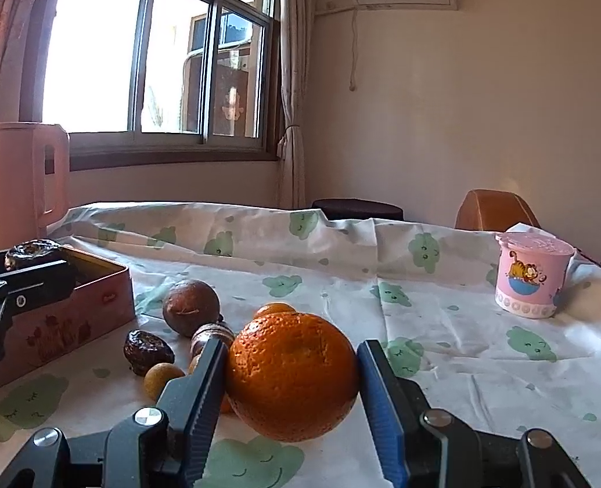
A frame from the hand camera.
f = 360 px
Distance from camera: which is greater, the cartoon cup at (532, 282) or the large orange at (291, 375)? the cartoon cup
Distance from camera: which is greater, the cloth at (146, 427) or the cloud-print tablecloth at (517, 379)? the cloud-print tablecloth
Distance from camera: which is greater, the point at (198, 157) or the point at (393, 8)? the point at (393, 8)
Distance from camera: which is greater, the point at (392, 158) or the point at (180, 58)? the point at (392, 158)
Distance from camera: which is greater, the point at (212, 113) or the point at (117, 192)? the point at (212, 113)
What distance is there between the cartoon cup at (532, 282) and the point at (362, 171)? 232 cm
how far the cloud-print tablecloth at (517, 379) from the large orange at (291, 375) 23 cm
Give me the depth of the point at (362, 171). 258 cm
